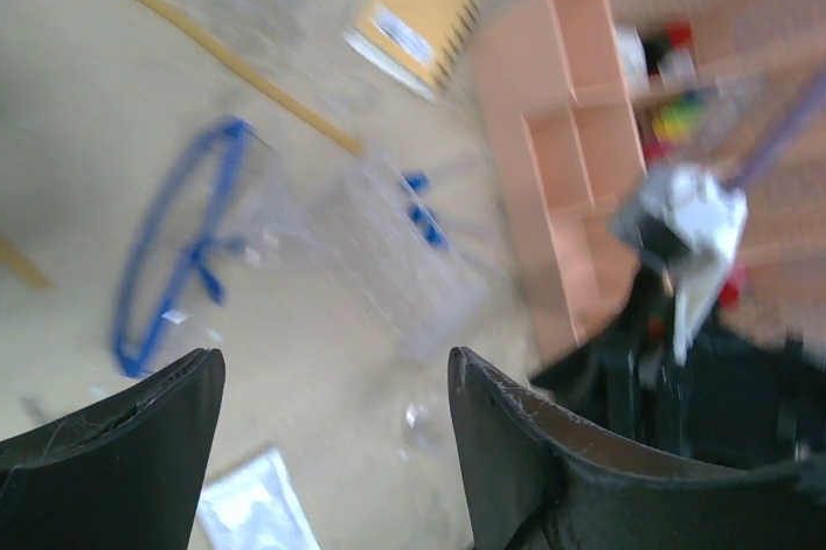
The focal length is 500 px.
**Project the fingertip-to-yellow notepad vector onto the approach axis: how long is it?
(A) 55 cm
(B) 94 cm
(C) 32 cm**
C

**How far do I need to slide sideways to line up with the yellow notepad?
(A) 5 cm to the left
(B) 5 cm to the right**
B

